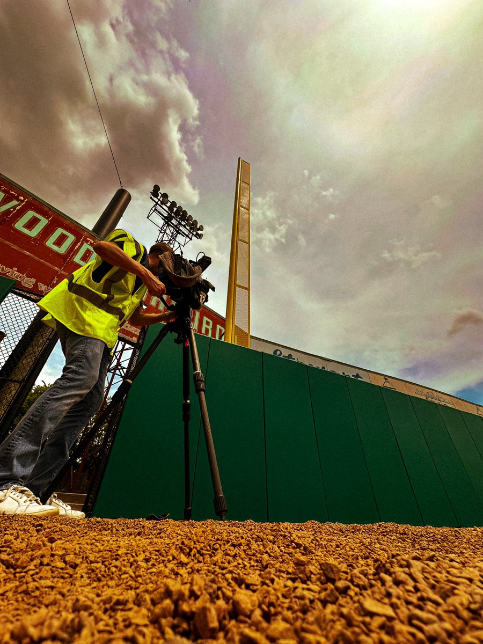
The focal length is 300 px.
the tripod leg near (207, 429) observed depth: 177.0 cm.
